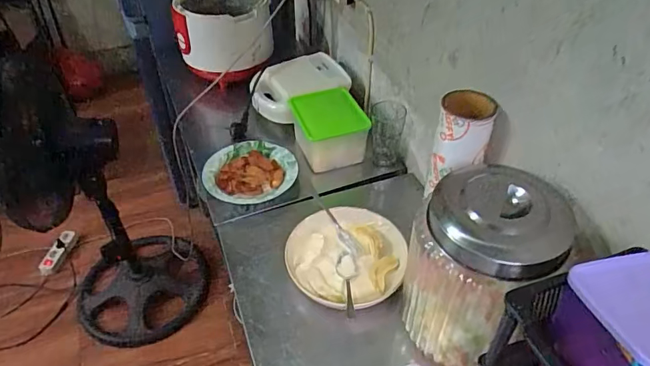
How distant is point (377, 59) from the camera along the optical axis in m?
1.107

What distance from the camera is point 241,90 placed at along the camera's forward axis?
131.9 centimetres

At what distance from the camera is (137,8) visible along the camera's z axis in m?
1.329

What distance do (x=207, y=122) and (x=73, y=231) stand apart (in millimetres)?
875

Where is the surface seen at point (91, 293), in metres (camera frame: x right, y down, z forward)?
(-0.857, 0.405, 1.678)

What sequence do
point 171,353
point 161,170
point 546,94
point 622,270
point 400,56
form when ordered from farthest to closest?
point 161,170
point 171,353
point 400,56
point 546,94
point 622,270

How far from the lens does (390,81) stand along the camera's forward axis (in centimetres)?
105.0

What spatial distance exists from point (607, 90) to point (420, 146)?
1.599 feet

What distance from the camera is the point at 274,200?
995mm

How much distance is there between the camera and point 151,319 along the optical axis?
162.5 centimetres

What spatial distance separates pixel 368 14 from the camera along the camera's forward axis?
107.5 centimetres

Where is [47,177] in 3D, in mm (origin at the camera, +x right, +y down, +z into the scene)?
(-1064, -19, 1758)

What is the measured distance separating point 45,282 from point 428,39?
1668 millimetres

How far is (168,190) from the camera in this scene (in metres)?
2.020

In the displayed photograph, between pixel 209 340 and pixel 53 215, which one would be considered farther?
pixel 53 215

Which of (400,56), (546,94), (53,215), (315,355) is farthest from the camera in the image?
(53,215)

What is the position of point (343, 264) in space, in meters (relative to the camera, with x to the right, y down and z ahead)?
(0.034, 0.152, 0.855)

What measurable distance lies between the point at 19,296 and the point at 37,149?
22.04 inches

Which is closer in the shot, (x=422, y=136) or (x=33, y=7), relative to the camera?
(x=422, y=136)

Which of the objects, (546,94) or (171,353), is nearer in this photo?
(546,94)

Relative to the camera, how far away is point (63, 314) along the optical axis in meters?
1.617

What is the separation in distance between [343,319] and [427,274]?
0.228 metres

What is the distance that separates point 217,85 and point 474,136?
2.693 ft
